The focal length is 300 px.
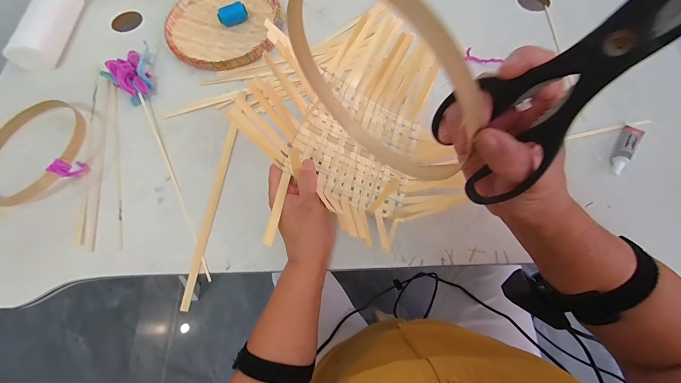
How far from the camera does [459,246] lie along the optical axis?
39.1cm

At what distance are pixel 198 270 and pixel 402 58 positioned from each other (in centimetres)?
39.5

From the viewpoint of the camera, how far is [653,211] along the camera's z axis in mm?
404

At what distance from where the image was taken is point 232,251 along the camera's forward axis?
398 millimetres

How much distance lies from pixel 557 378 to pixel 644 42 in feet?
0.81

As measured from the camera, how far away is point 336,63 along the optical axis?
16.26 inches

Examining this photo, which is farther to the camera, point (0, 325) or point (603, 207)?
point (0, 325)

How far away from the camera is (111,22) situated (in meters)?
0.59

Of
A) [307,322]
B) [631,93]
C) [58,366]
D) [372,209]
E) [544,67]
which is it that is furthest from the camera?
[58,366]

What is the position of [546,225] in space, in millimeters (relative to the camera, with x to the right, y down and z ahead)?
(166, 28, 240)

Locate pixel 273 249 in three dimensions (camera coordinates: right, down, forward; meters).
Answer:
(-0.089, 0.078, 0.397)

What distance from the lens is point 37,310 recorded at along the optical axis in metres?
1.06

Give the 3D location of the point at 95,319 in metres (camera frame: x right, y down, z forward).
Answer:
(-0.848, 0.444, 1.031)

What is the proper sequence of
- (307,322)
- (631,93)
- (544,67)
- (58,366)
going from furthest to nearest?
(58,366) > (631,93) > (307,322) > (544,67)

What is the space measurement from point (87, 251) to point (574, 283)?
0.57 metres

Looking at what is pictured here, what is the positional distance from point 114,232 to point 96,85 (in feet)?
0.95

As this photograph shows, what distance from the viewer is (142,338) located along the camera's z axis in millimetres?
1017

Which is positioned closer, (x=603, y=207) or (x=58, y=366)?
(x=603, y=207)

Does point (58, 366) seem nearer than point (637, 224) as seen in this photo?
No

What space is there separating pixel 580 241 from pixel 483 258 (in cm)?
15.3

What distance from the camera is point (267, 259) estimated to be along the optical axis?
0.39m

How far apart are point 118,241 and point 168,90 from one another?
265 mm

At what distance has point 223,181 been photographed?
17.42 inches
